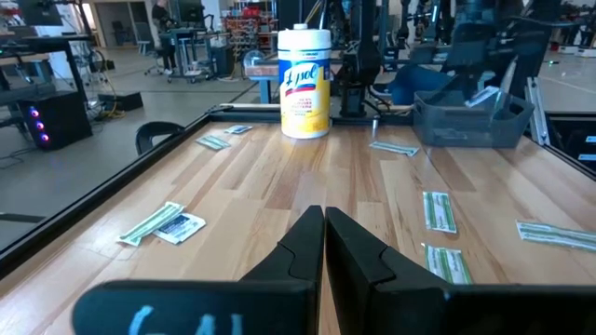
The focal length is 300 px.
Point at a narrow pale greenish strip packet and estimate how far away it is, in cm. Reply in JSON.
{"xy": [445, 264], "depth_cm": 31.1}
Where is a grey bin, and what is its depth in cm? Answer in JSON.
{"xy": [487, 126], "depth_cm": 55.6}
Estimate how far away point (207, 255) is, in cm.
33.5
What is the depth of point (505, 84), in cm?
64.5
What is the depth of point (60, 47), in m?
3.077
